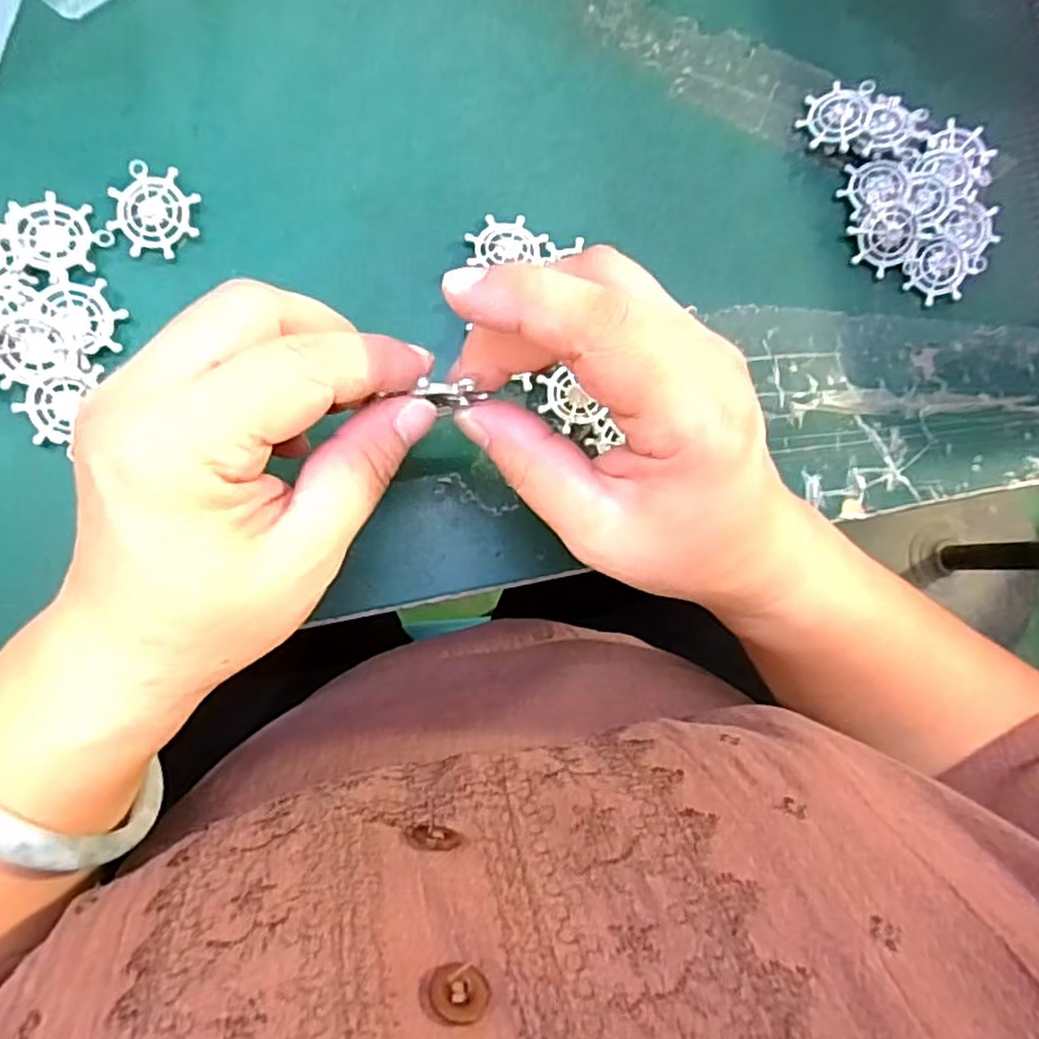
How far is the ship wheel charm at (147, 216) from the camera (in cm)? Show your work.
Opposite edges: (138, 159), (138, 257)
Actual span ≈ 3.6 cm
Apparent span = 257 - 159 = 98 px
Focal length ≈ 710 px
Depth = focal length · actual span / apparent span = 710 · 3.6 / 98 = 26.1 cm
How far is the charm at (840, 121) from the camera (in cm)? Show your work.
Opposite edges: (795, 122), (864, 122)
Actual span ≈ 3.0 cm
Apparent span = 864 - 795 = 69 px
Depth = focal length · actual span / apparent span = 710 · 3.0 / 69 = 30.9 cm
